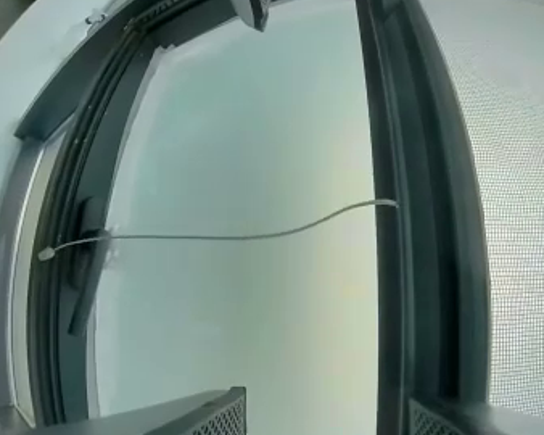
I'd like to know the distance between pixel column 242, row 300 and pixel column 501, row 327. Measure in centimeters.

My estimate is 20 centimeters.

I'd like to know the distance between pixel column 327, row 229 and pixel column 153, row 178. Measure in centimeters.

My estimate is 24 centimeters.

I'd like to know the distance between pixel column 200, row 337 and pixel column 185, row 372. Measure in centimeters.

My estimate is 4 centimeters.

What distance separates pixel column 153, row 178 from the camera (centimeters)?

Looks like 31 centimeters.

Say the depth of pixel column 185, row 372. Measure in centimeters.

I'd estimate 20 centimeters.

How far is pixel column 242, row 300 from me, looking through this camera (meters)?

Somewhere near 0.20 meters.

